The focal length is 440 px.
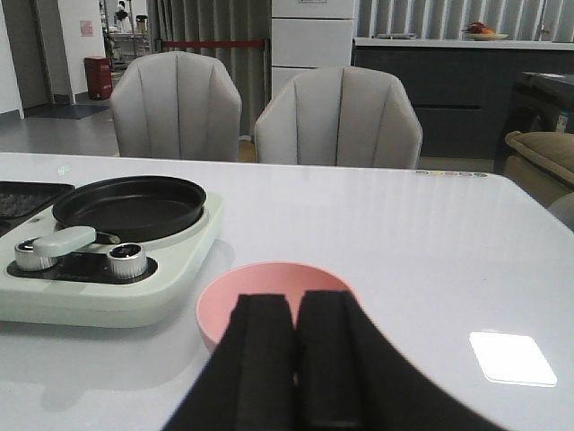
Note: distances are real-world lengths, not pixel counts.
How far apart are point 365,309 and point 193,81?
4.844 feet

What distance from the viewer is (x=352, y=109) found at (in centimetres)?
130.7

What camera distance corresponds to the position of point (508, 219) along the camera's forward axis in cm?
67.2

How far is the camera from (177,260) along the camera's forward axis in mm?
413

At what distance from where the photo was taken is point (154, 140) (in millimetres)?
1744

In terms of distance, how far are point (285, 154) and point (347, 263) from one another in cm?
80.6

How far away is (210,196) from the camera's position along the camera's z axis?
1.858ft

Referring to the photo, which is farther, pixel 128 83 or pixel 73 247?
pixel 128 83

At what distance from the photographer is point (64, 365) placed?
36.9cm

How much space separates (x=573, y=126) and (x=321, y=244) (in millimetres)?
1417

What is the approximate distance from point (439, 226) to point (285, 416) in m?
0.612

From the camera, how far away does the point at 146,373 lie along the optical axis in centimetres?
36.3

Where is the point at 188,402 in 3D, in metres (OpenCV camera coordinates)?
(-0.015, 0.032, 0.072)

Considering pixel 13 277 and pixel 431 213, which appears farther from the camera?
pixel 431 213

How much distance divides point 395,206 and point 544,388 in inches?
15.06

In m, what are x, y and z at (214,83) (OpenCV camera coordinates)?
(-0.268, -0.464, 1.698)

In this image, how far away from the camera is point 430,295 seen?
477 millimetres

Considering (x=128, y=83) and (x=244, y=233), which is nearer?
(x=244, y=233)

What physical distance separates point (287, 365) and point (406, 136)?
1.179 metres

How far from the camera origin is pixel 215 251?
556mm

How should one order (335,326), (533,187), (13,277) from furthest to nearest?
1. (533,187)
2. (13,277)
3. (335,326)

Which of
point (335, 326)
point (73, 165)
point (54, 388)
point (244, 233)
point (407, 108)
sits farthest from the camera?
point (407, 108)

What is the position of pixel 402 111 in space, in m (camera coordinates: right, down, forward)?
(0.321, -0.254, 1.208)
